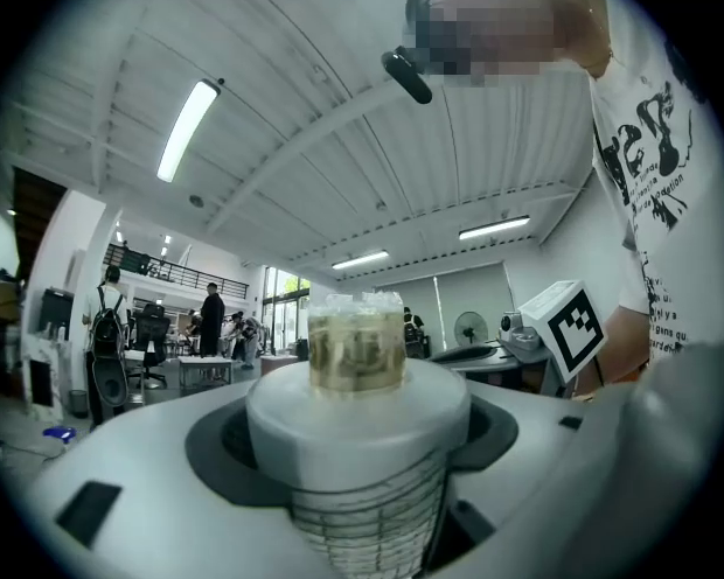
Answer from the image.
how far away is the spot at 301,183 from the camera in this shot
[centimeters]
~199.6 cm.
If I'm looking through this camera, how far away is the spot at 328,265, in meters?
~4.393 m.
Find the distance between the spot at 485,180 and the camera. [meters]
~1.904 m.
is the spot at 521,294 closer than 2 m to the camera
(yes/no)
No.
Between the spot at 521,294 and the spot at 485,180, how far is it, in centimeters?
~338.1 cm.
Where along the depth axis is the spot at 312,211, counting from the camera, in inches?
~99.5 in.
